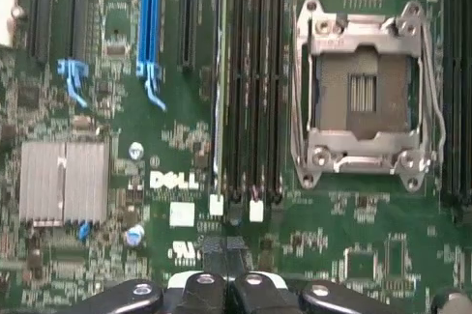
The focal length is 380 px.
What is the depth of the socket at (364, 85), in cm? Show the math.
Actual size: about 8.6 cm
Edges: (361, 173), (368, 14)
Size in pixels = sqrt((368 - 361)^2 + (173 - 14)^2) = 159 px
Distance from the camera = focal length * actual size / size in pixels = 380 * 8.6 / 159 = 20.6 cm
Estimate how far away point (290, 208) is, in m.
0.20
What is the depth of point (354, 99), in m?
0.20
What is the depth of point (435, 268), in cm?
20.2
